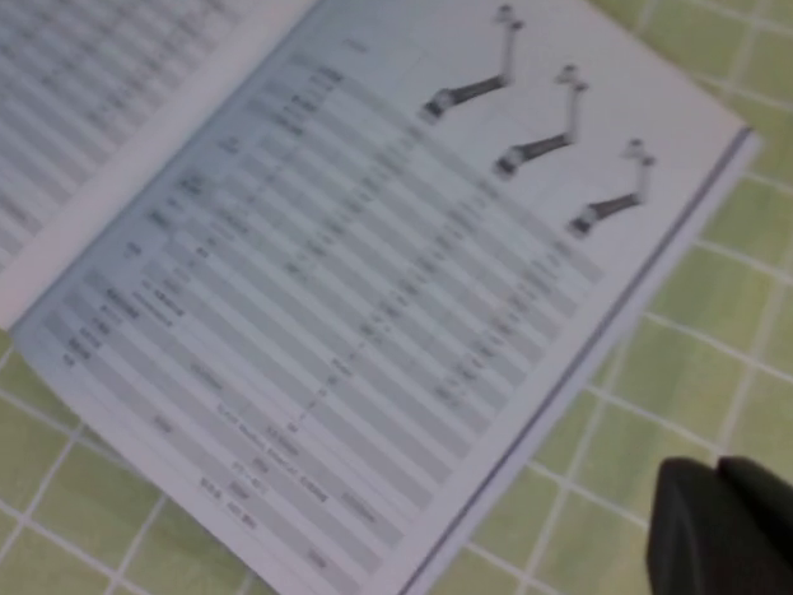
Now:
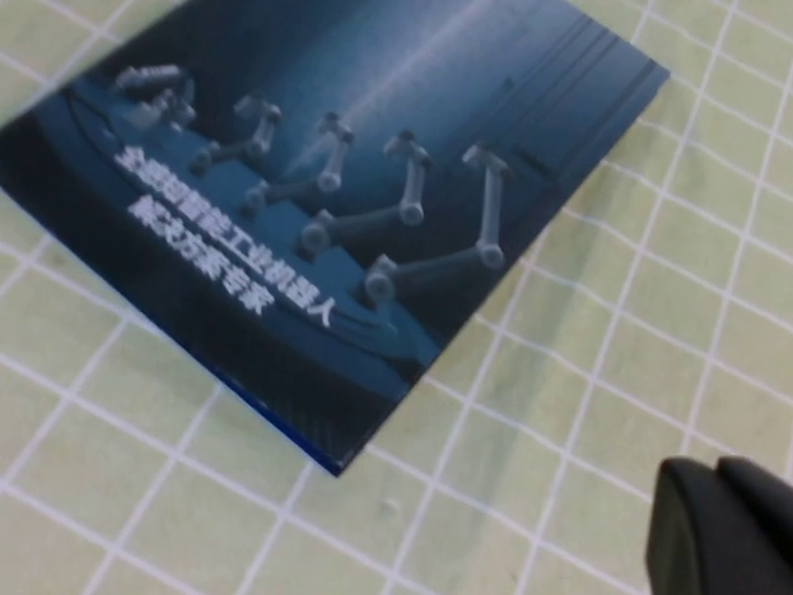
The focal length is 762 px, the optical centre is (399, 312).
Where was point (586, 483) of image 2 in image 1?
out of view
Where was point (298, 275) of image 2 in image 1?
[329, 434]
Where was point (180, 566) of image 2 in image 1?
out of view
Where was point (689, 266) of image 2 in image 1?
out of view
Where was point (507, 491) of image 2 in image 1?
out of view
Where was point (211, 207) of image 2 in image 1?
[239, 362]
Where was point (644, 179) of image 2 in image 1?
[752, 259]
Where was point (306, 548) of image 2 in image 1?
out of view
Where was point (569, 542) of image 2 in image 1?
out of view
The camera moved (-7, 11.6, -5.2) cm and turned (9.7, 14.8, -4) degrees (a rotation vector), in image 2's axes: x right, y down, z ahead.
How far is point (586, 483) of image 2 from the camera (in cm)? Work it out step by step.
Match in image 1: out of view, so can't triangulate
Depth ≈ 33.1 cm
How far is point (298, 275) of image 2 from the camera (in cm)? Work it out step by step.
Match in image 1: (329, 434)
Lens distortion: small
With the camera's turn undone = (329, 434) rotated by (-9.7, -14.8, 4) degrees = (98, 571)
Shift in y = 571 − 275 = 296 px
Pixels from centre = 571 − 312 = 259 px
Depth = (focal length × move down − pixels from centre × move ahead) / shift = (762 × 11.6 − 259 × (-5.2)) / 296 = (8839.2 − (-1346.8)) / 296 = 10186 / 296 = 34.4 cm
